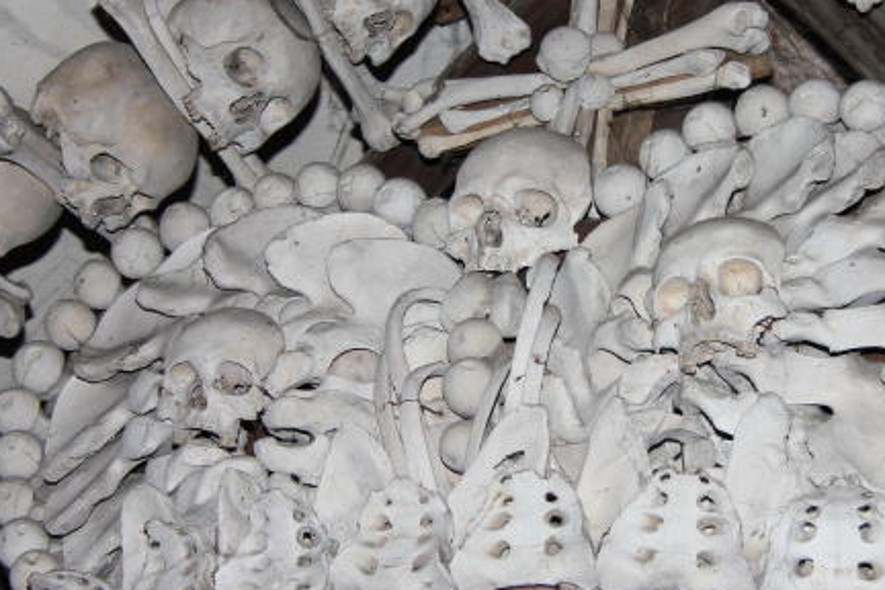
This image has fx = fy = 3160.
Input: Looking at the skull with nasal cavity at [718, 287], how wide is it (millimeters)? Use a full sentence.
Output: The true width of the skull with nasal cavity at [718, 287] is 126 mm.
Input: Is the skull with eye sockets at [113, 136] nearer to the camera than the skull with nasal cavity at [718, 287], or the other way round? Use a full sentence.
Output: Looking at the skull with nasal cavity at [718, 287] and the skull with eye sockets at [113, 136], the camera sits closer to the skull with nasal cavity.
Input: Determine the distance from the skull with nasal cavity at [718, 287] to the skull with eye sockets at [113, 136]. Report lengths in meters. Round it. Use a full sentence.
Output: The real-world distance between the skull with nasal cavity at [718, 287] and the skull with eye sockets at [113, 136] is approximately 0.72 m.
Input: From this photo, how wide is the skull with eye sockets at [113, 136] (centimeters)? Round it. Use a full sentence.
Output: To fit around the skull with eye sockets at [113, 136], the fingers should spread 12 cm.
